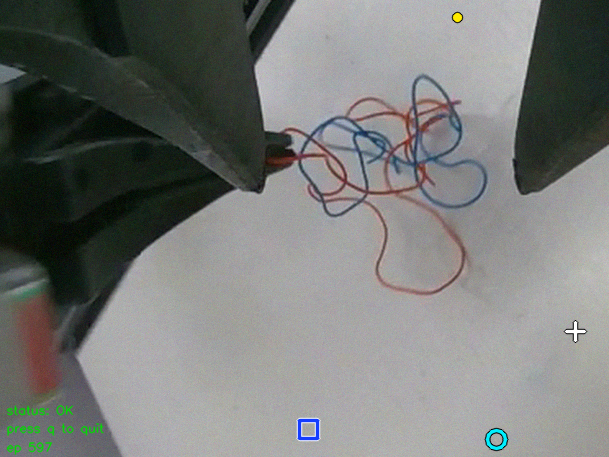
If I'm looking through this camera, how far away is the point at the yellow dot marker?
0.369 meters
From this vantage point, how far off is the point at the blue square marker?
0.499 meters
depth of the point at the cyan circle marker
0.378 meters
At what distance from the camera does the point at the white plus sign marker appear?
0.335 meters
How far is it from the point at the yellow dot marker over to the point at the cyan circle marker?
0.254 meters
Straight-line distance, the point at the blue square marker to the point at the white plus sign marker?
0.241 meters
